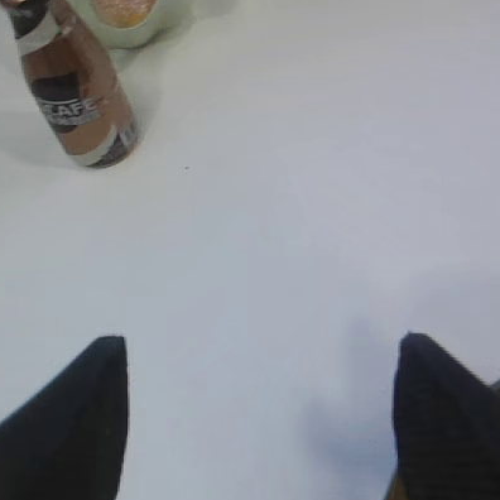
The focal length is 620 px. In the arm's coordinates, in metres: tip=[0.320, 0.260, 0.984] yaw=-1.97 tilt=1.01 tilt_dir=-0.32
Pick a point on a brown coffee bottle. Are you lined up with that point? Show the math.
Brown coffee bottle: pixel (68, 72)
Where the gripper would land, going straight down: below the image
Offset right in the image ≈ -0.135 m
Offset up in the image ≈ 0.260 m
Image right, in the arm's axes = (cos(yaw), sin(yaw)) = (cos(-1.97), sin(-1.97)) = (-0.389, -0.921)
Image up, in the arm's axes = (-sin(yaw), cos(yaw)) = (0.921, -0.389)
Move = offset right × image right + offset up × image up = -0.135 × (-0.389, -0.921) + 0.260 × (0.921, -0.389) = (0.292, 0.023) m
Target = tip + move = (0.320, 0.260) + (0.292, 0.023) = (0.612, 0.283) m
Length of the move = √(0.292² + 0.023²) = 0.293 m
Lined up (within 0.02 m)? 0.293 ≥ 0.02, so no
